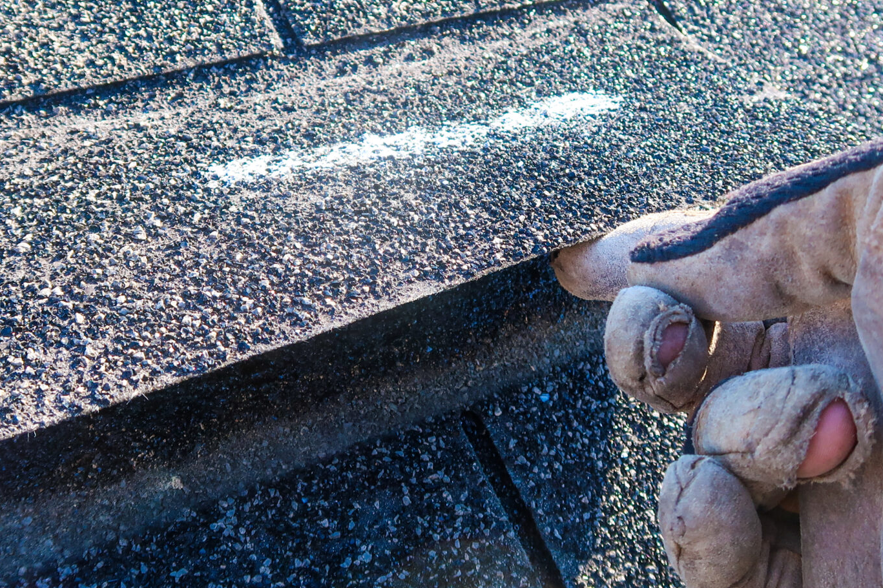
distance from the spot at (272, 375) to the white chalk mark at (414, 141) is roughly three inches
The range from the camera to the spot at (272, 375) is twelve inches.
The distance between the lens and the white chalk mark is fourteen inches.
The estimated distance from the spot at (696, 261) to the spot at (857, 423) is two inches.
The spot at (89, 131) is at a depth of thirteen inches.
